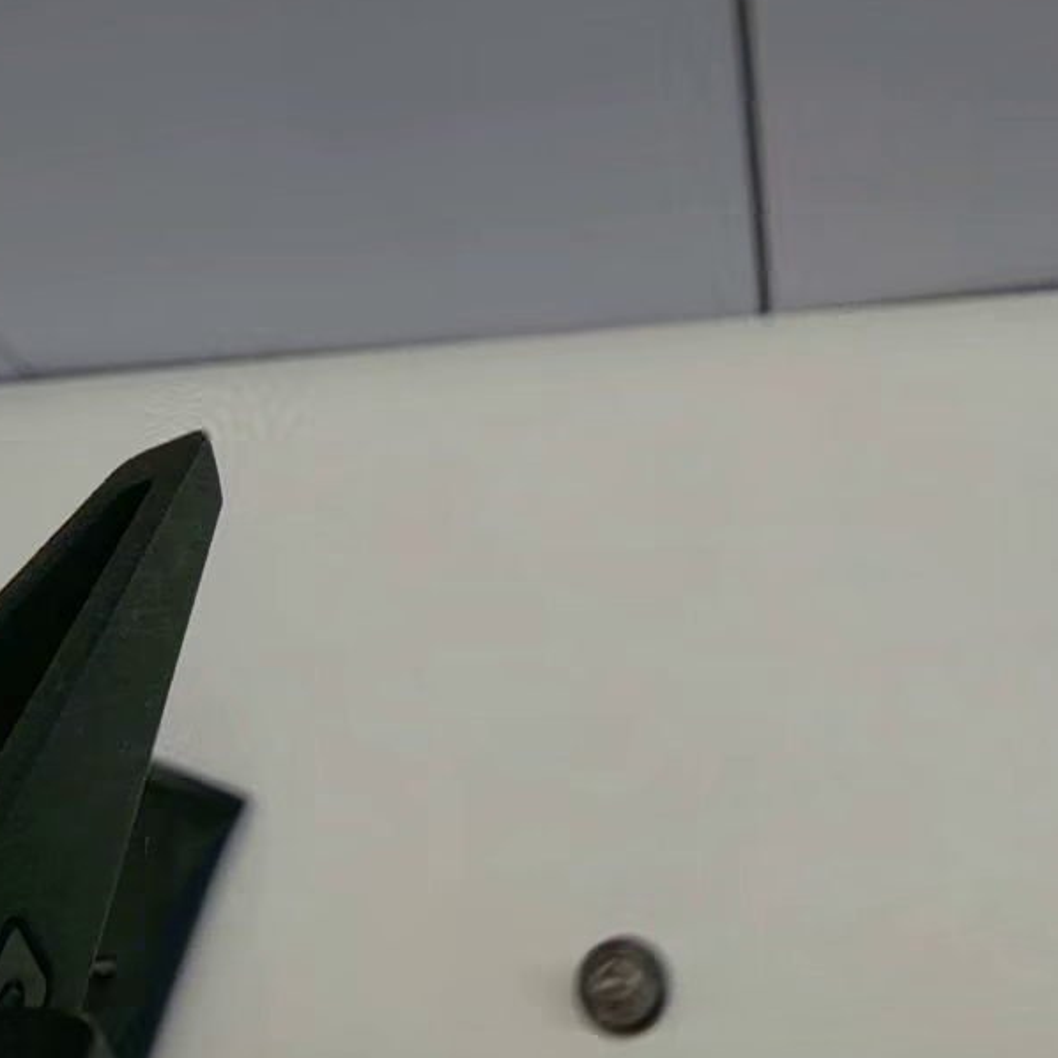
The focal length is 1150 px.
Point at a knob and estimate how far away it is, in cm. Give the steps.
Position in the image: (621, 986)
Opposite edges: (583, 1004), (665, 968)
Size in pixels = sqrt((665 - 583)**2 + (1004 - 968)**2) = 90 px
True size ~ 3.3 cm
Depth = focal length * true size / size in pixels = 1150 * 3.3 / 90 = 42.2 cm
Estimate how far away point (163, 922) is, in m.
0.457
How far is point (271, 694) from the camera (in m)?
0.516
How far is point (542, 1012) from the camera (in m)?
0.426
